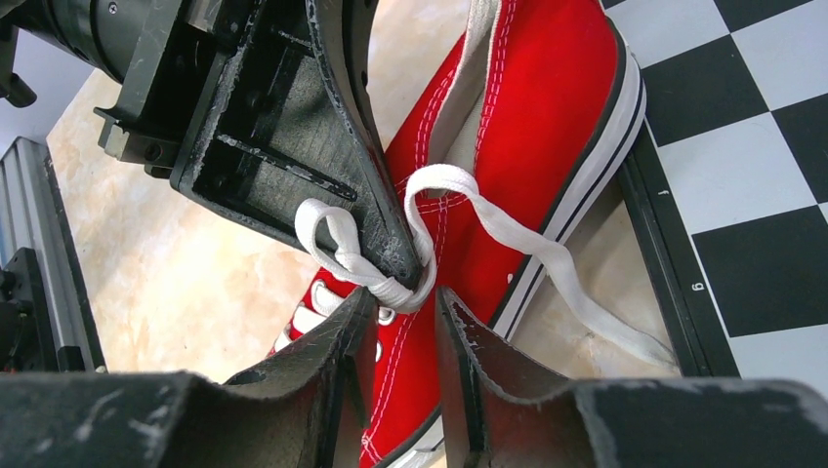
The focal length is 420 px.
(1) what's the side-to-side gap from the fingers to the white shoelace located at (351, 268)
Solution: 17 millimeters left.
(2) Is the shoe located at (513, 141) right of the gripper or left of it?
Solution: Right.
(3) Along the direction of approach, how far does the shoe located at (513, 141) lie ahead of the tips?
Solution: 37 millimeters.
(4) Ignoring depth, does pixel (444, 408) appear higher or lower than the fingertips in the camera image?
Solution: Lower.
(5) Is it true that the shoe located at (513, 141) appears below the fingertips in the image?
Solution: No.
